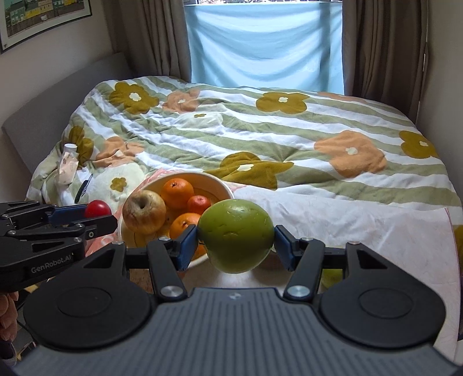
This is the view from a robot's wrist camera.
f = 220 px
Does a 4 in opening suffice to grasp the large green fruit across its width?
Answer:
yes
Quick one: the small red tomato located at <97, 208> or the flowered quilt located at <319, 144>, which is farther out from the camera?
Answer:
the flowered quilt
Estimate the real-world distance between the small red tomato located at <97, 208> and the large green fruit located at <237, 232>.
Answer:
6 in
